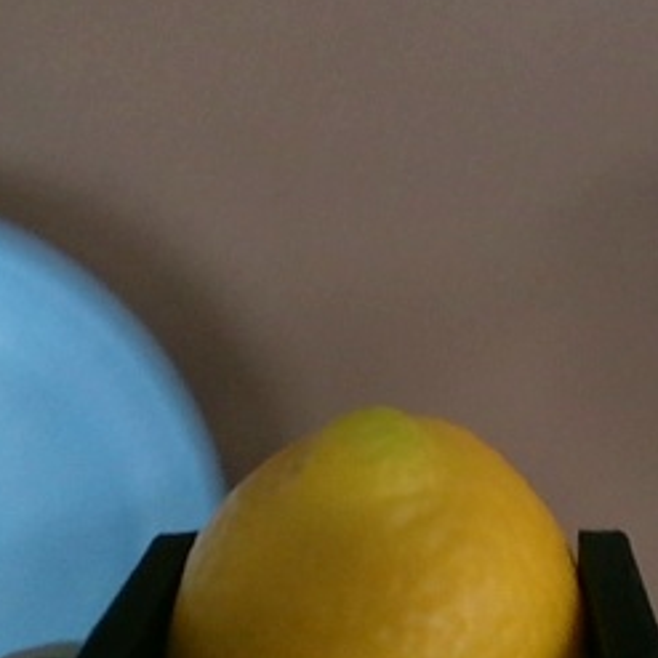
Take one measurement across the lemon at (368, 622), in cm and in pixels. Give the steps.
Real size ≈ 5.1 cm
Edge pixels: (174, 622), (579, 622)
Size in pixels = 579 - 174 = 405 px
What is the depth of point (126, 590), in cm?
13.8
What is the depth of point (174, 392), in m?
0.272
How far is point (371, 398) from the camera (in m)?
0.294
